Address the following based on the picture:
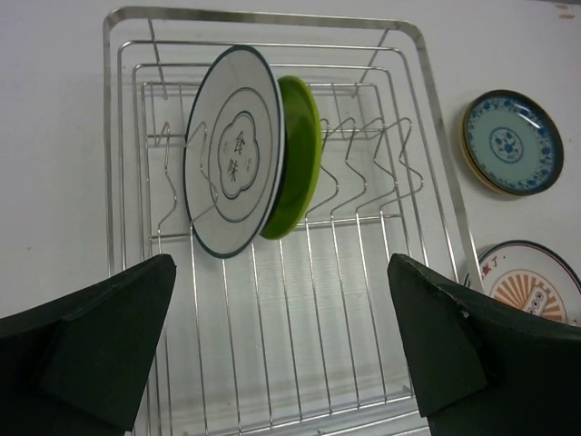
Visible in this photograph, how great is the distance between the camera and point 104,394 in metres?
0.095

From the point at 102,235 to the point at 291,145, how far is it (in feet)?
0.696

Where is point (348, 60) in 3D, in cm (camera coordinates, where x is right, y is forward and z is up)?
(7.4, 46.4, 20.7)

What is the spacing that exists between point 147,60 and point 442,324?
428 mm

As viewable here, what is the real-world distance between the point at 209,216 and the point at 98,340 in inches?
9.05

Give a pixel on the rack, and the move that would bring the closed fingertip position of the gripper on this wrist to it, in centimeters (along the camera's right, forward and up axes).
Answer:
[263,15], offset (-2.1, 18.3, 20.7)

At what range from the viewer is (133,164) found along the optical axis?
0.371 meters

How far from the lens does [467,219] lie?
0.315 meters

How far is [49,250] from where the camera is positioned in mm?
337

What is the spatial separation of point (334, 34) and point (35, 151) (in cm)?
38.2

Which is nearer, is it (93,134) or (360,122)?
(93,134)

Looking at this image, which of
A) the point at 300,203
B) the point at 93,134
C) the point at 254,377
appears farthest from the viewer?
the point at 93,134

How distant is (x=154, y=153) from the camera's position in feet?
1.241

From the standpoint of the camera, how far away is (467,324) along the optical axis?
0.080 meters

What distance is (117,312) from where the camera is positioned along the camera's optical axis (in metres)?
0.102

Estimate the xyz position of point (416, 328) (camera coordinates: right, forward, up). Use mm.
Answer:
(41, 114, -36)

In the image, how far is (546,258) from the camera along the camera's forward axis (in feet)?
1.414
